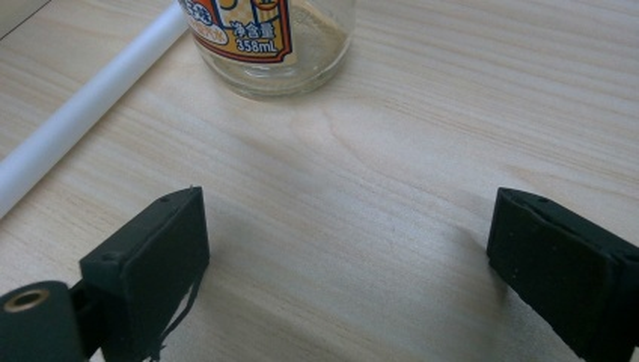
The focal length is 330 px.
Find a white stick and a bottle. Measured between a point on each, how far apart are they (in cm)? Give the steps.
White stick: at (27, 163), depth ≈ 10.8 cm
Bottle: at (272, 42), depth ≈ 10.1 cm
Offset in the image plane ≈ 9.0 cm
Depth offset = 10.8 - 10.1 = 0.7 cm
Distance = √(offset in the image plane² + depth offset²) = √(9.0² + 0.7²) = 9.0 cm
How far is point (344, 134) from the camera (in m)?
0.121
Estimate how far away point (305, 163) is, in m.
0.115
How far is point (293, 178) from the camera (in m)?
0.112
